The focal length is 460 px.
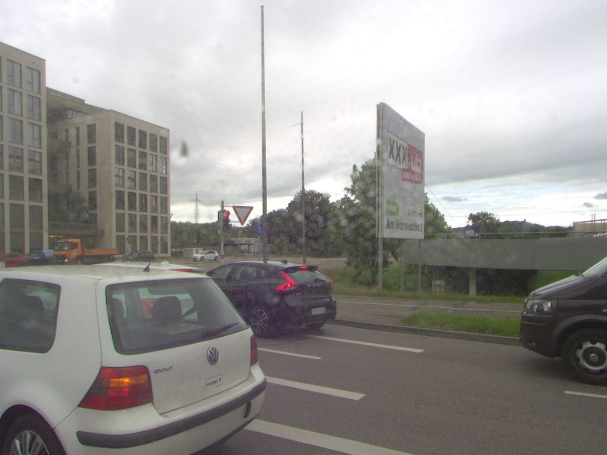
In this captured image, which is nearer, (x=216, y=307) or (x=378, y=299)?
(x=216, y=307)

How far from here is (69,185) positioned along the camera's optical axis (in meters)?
74.7

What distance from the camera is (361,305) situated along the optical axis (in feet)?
42.1

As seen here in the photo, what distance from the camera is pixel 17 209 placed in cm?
5668

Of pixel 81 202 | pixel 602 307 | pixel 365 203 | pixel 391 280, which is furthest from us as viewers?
pixel 81 202

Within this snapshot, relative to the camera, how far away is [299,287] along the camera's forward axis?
860 cm

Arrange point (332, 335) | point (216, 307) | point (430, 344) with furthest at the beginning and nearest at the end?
point (332, 335) > point (430, 344) > point (216, 307)

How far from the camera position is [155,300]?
2.99 metres

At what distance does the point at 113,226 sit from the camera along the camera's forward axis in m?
71.6

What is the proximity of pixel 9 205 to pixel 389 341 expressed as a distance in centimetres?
6114

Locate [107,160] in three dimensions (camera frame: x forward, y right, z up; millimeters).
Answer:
(72417, -31600, 10406)

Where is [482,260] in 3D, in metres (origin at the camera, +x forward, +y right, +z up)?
(22.08, 8.21, -1.49)

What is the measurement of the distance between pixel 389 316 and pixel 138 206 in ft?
239

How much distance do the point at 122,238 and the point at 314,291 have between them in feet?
234

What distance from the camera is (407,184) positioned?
17.6m

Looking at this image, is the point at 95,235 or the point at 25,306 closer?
the point at 25,306

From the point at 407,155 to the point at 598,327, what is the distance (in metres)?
12.2

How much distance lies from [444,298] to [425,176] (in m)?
7.04

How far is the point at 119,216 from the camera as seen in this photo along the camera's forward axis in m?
73.3

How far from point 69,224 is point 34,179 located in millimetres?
9572

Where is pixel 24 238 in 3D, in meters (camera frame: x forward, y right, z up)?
(57.38, -36.64, -1.40)

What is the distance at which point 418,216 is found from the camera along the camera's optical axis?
18802 mm

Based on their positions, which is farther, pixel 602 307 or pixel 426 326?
pixel 426 326
